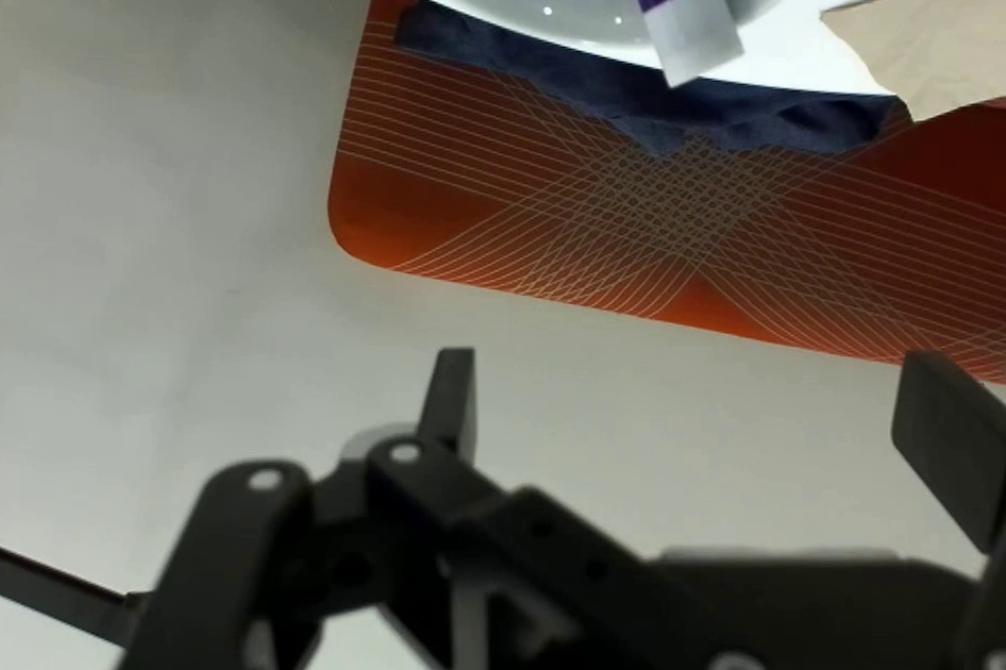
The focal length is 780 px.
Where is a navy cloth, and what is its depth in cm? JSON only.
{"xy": [745, 115], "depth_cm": 88.1}
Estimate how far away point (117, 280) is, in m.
1.122
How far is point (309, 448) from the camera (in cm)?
114.8
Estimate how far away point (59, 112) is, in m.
1.106
